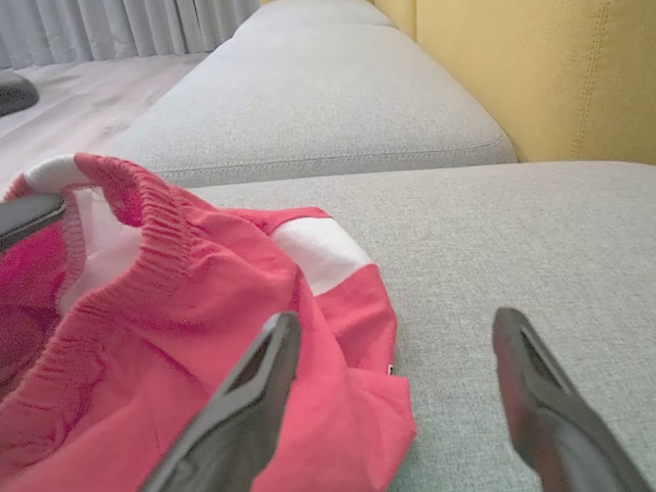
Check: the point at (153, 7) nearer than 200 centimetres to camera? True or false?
false
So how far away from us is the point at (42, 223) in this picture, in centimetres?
It's 17.7 centimetres away.
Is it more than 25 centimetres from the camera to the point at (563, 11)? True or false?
true
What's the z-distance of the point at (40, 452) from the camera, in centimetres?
Somewhere near 16.9 centimetres.
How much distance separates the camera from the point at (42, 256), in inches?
8.1 inches from the camera.
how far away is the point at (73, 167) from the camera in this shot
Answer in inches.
Depth: 7.2 inches.
